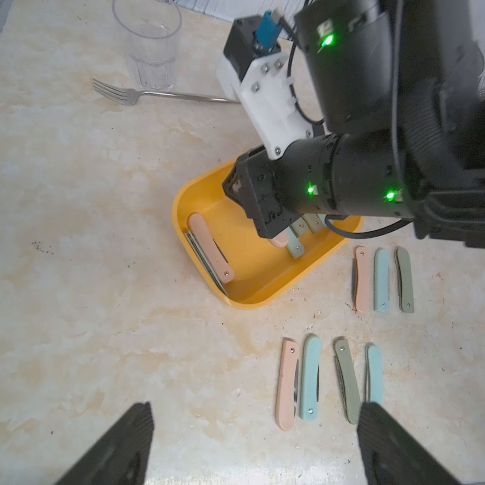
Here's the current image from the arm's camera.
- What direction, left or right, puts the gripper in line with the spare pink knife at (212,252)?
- left
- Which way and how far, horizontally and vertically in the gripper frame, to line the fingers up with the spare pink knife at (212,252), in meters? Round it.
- 0.04 m to the left, then 0.07 m down
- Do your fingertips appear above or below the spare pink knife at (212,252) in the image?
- below
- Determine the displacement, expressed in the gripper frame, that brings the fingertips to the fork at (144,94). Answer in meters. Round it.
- 0.15 m to the left, then 0.10 m up, then 0.40 m forward
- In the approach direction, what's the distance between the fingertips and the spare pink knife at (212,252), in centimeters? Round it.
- roughly 25 cm
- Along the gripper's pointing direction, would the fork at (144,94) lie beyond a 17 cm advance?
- yes
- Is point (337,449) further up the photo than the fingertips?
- no
